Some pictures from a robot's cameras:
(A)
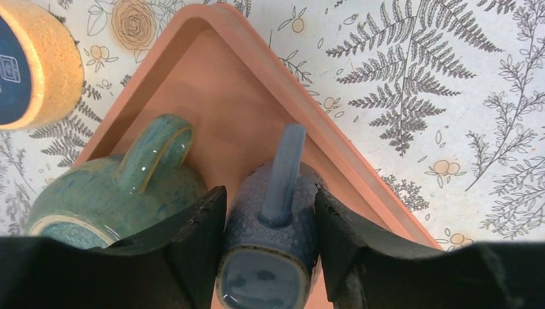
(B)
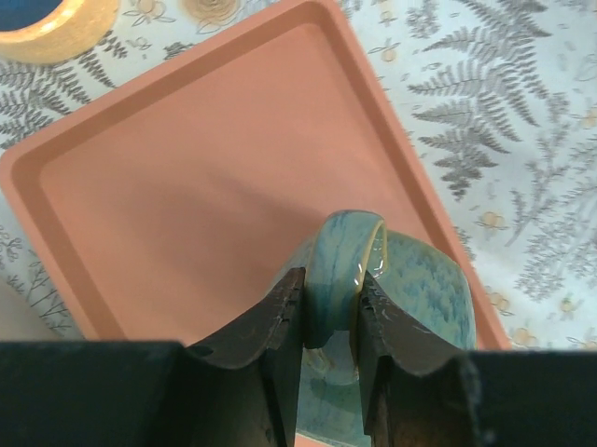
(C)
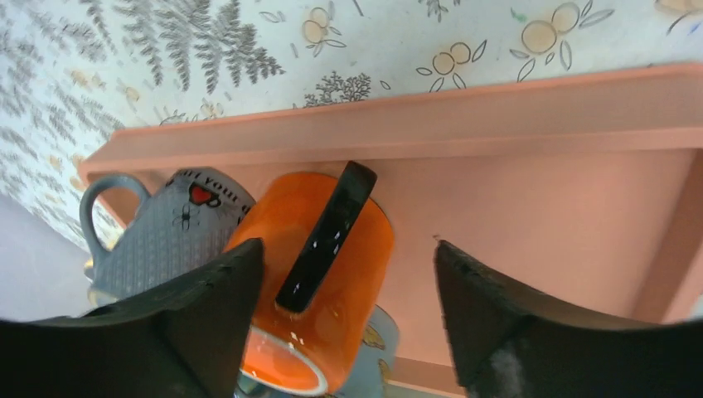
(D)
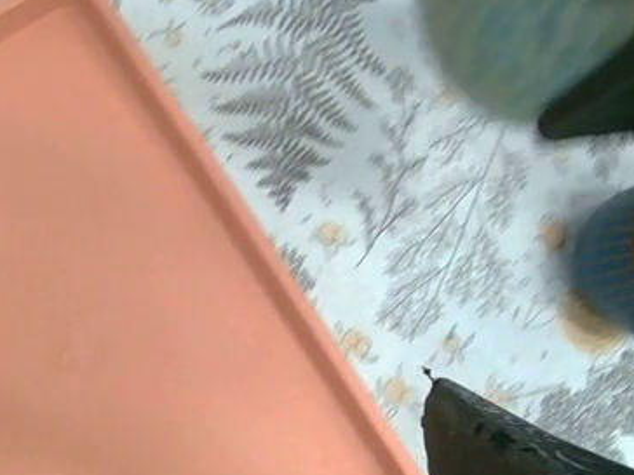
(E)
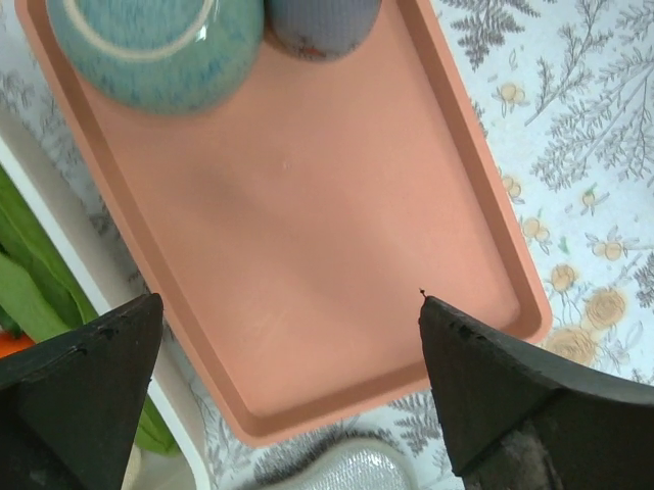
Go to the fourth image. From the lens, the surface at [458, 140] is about 45.6 cm away.
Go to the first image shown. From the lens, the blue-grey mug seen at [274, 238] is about 11.0 cm away.
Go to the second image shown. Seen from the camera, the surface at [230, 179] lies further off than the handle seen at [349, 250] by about 13.9 cm.
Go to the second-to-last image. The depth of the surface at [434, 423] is 14.3 cm.
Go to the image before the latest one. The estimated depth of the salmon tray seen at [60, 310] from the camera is 36.8 cm.
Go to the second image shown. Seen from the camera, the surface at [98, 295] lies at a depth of 26.6 cm.
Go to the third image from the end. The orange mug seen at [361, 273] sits 17.0 cm from the camera.
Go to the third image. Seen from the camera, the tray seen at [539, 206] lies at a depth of 16.5 cm.
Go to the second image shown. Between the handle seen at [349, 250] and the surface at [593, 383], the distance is 9.9 cm.
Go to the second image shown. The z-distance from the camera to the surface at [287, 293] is 11.5 cm.
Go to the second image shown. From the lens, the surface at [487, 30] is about 27.9 cm away.
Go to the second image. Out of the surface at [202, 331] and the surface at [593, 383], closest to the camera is the surface at [593, 383].
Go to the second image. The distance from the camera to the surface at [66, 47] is 26.4 cm.
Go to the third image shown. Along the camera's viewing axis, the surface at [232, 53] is 18.3 cm out.
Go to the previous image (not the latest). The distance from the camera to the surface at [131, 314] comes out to 37.6 cm.
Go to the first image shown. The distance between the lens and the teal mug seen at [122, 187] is 15.1 cm.
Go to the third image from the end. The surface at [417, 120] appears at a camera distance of 15.3 cm.
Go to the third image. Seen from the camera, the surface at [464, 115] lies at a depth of 14.5 cm.
